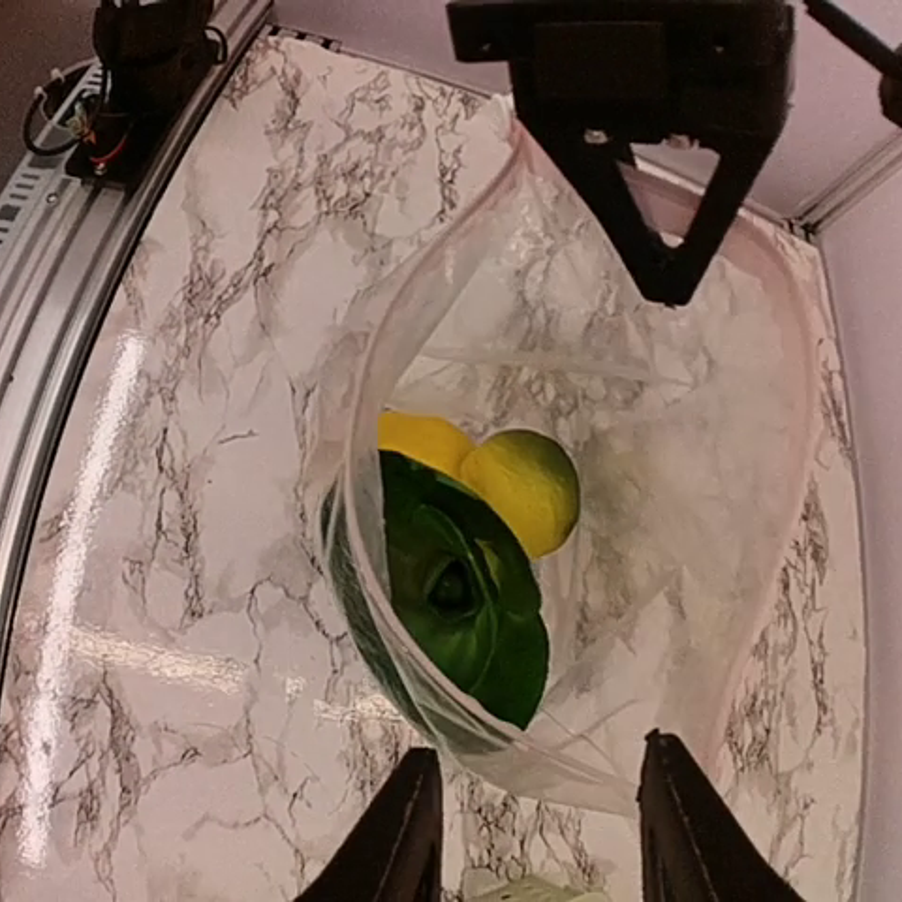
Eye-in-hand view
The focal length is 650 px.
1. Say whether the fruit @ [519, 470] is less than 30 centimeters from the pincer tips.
yes
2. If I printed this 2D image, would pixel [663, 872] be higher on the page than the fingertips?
no
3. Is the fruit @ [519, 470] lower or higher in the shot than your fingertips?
higher
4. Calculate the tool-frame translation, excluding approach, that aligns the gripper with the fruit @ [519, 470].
left: 0.4 centimeters, then down: 7.8 centimeters
